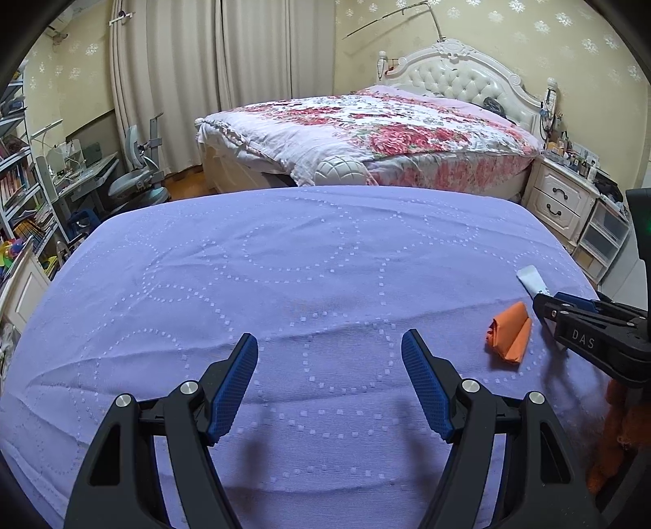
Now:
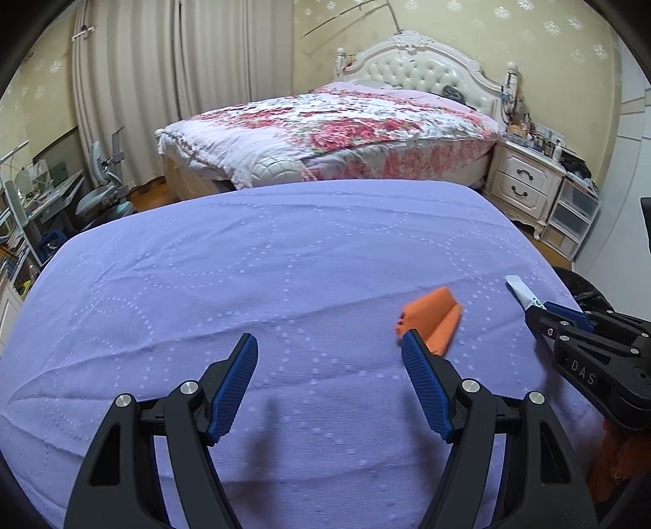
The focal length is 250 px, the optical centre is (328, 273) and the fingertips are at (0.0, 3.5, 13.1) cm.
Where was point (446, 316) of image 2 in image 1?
[522, 328]
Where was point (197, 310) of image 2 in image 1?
[286, 307]
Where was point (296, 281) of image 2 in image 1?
[390, 286]
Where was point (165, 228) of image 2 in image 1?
[231, 217]
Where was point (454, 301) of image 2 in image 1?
[527, 315]
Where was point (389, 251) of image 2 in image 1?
[468, 264]
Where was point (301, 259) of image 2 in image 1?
[391, 263]
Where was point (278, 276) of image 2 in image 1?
[371, 279]
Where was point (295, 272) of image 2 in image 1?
[387, 277]
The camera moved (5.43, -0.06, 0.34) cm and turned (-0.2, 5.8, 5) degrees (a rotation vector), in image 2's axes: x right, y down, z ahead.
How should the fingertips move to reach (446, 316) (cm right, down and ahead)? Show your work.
In image 1: (522, 328)
Lens distortion: too large to triangulate
Estimated depth ~ 15.6 cm
Right of the camera ~ 8.1 cm
Down from the camera ~ 3.0 cm
From the fingertips = (right, down, depth) - fingertips = (8.1, 3.0, 15.6) - (0.0, 3.5, 13.1) = (8.1, -0.5, 2.5) cm
If I closed now, would that point be between the fingertips? no
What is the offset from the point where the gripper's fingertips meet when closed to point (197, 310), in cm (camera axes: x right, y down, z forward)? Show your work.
In image 1: (286, 307)
Lens distortion: too large to triangulate
Estimated depth ~ 17.1 cm
Right of the camera ~ -10.1 cm
Down from the camera ~ 2.8 cm
From the fingertips = (right, down, depth) - fingertips = (-10.1, 2.8, 17.1) - (0.0, 3.5, 13.1) = (-10.1, -0.7, 4.0) cm
If I closed now, would that point be between the fingertips? no
